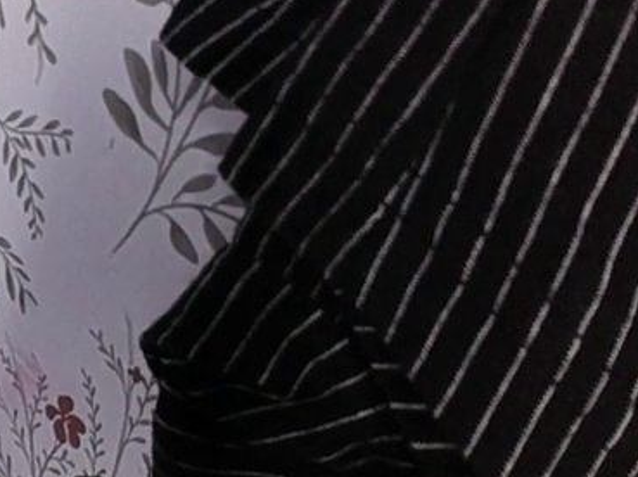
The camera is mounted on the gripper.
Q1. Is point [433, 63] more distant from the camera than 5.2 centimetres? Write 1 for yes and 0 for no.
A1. 1

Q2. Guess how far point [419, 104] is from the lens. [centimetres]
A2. about 7.4 centimetres

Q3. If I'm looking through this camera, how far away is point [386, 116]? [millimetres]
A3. about 76 millimetres

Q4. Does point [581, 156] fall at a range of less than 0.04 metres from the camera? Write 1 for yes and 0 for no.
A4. 0

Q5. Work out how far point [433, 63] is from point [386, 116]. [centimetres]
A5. about 0.9 centimetres

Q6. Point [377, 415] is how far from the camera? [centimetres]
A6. about 8.5 centimetres

